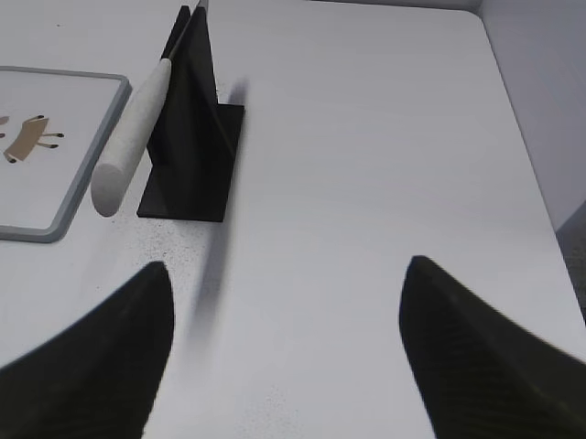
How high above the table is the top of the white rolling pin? ~147 millimetres.
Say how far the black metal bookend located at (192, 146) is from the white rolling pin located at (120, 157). ~139 millimetres.
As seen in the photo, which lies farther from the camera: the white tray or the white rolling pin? The white tray.
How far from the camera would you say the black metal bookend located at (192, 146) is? ~388 millimetres.
